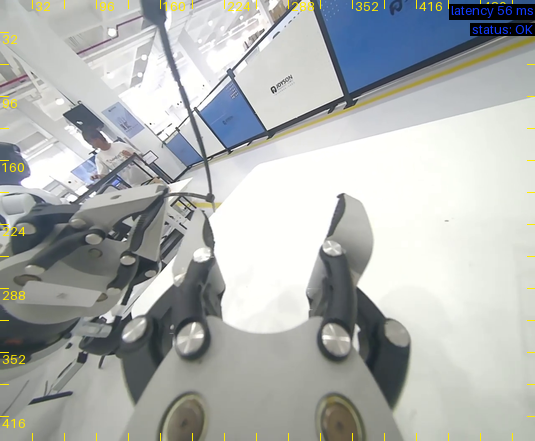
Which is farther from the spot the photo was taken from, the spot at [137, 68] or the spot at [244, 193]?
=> spot at [137, 68]
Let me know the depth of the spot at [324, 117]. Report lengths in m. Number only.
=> 2.38
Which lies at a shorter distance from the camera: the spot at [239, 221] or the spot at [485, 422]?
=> spot at [485, 422]
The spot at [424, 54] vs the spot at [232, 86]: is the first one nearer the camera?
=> Yep.
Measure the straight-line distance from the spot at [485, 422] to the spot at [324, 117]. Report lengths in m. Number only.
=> 2.67
